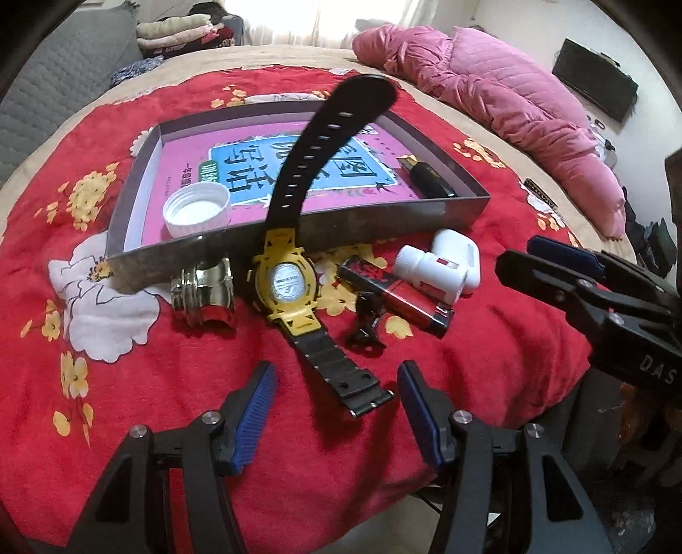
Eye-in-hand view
Let me know the depth of the spot at (537, 183). (in meters) Roughly is fine. Answer in JSON.
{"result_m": 0.39}
Let me know the depth of the spot at (373, 143). (in meters) Roughly is fine. Answer in JSON.
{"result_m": 0.27}
Let me know the depth of the spot at (132, 208). (in meters) Roughly is fine. Answer in JSON.
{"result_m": 0.15}
Let me know the depth of the spot at (403, 241). (in meters) Roughly is fine. Answer in JSON.
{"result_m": 0.20}
